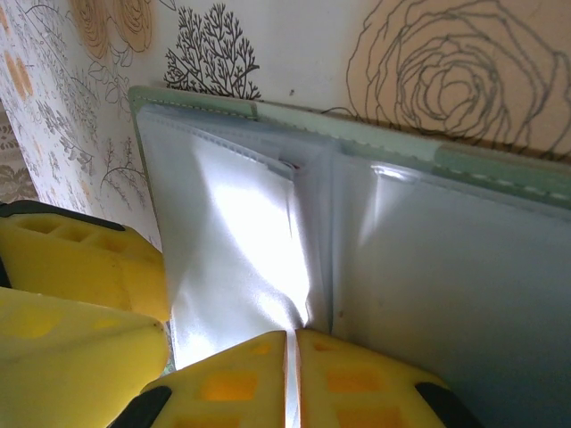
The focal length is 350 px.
3D distance between pixel (x=349, y=251) and pixel (x=89, y=127) (centimetres): 17.1
closer to viewer pixel (x=252, y=304) vs pixel (x=89, y=127): pixel (x=252, y=304)
estimated depth of pixel (x=372, y=295) (centimetres): 7.2
